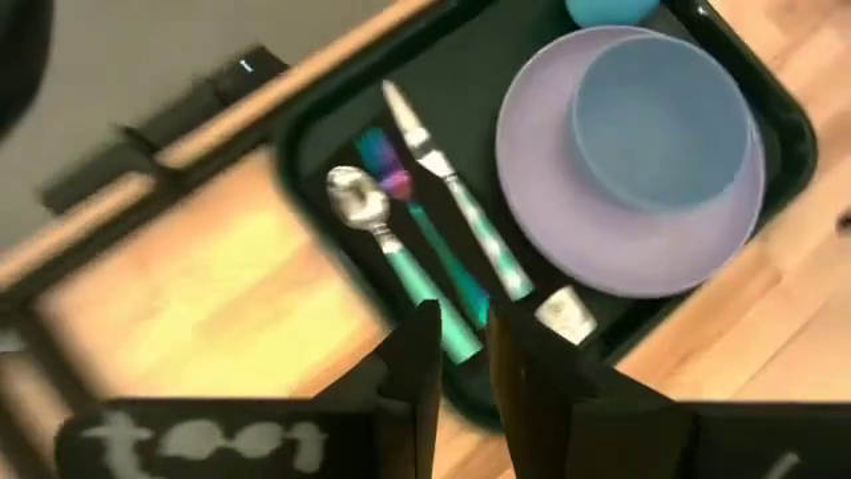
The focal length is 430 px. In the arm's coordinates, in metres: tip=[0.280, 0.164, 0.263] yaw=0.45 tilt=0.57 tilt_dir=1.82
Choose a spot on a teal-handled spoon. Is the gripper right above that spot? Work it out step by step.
Teal-handled spoon: at (355, 198)
Where the gripper would land: (401, 331)
Error right in the picture ≈ -0.045 m
Error up in the picture ≈ 0.117 m
Picture right, in the arm's axes = (cos(yaw), sin(yaw)) = (cos(0.45), sin(0.45)) = (0.900, 0.435)
Picture up, in the arm's axes = (-sin(yaw), cos(yaw)) = (-0.435, 0.900)
Move = error right × picture right + error up × picture up = -0.045 × (0.900, 0.435) + 0.117 × (-0.435, 0.900) = (-0.091, 0.086) m
New position = tip + move = (0.280, 0.164) + (-0.091, 0.086) = (0.189, 0.250) m
Distance to move = √((-0.091)² + 0.086²) = 0.125 m
Lined up (within 0.02 m)? 0.125 ≥ 0.02, so no
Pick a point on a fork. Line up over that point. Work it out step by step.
Fork: at (390, 162)
Where the gripper would land: (401, 331)
Error right in the picture ≈ -0.014 m
Error up in the picture ≈ 0.155 m
Picture right, in the arm's axes = (cos(yaw), sin(yaw)) = (cos(0.45), sin(0.45)) = (0.900, 0.435)
Picture up, in the arm's axes = (-sin(yaw), cos(yaw)) = (-0.435, 0.900)
Move = error right × picture right + error up × picture up = -0.014 × (0.900, 0.435) + 0.155 × (-0.435, 0.900) = (-0.080, 0.133) m
New position = tip + move = (0.280, 0.164) + (-0.080, 0.133) = (0.200, 0.297) m
Distance to move = √((-0.080)² + 0.133²) = 0.155 m
Lined up to begin with (within 0.02 m)? 0.155 ≥ 0.02, so no
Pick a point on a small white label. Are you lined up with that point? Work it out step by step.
Small white label: at (564, 314)
Where the gripper would land: (401, 331)
Error right in the picture ≈ 0.150 m
Error up in the picture ≈ 0.015 m
Picture right, in the arm's axes = (cos(yaw), sin(yaw)) = (cos(0.45), sin(0.45)) = (0.900, 0.435)
Picture up, in the arm's axes = (-sin(yaw), cos(yaw)) = (-0.435, 0.900)
Move = error right × picture right + error up × picture up = 0.150 × (0.900, 0.435) + 0.015 × (-0.435, 0.900) = (0.128, 0.079) m
New position = tip + move = (0.280, 0.164) + (0.128, 0.079) = (0.408, 0.243) m
Distance to move = √(0.128² + 0.079²) = 0.150 m
Lined up (within 0.02 m)? 0.150 ≥ 0.02, so no
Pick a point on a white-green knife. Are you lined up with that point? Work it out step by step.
White-green knife: at (459, 200)
Where the gripper would land: (401, 331)
Error right in the picture ≈ 0.052 m
Error up in the picture ≈ 0.121 m
Picture right, in the arm's axes = (cos(yaw), sin(yaw)) = (cos(0.45), sin(0.45)) = (0.900, 0.435)
Picture up, in the arm's axes = (-sin(yaw), cos(yaw)) = (-0.435, 0.900)
Move = error right × picture right + error up × picture up = 0.052 × (0.900, 0.435) + 0.121 × (-0.435, 0.900) = (-0.006, 0.132) m
New position = tip + move = (0.280, 0.164) + (-0.006, 0.132) = (0.274, 0.296) m
Distance to move = √((-0.006)² + 0.132²) = 0.132 m
Lined up (within 0.02 m)? 0.132 ≥ 0.02, so no
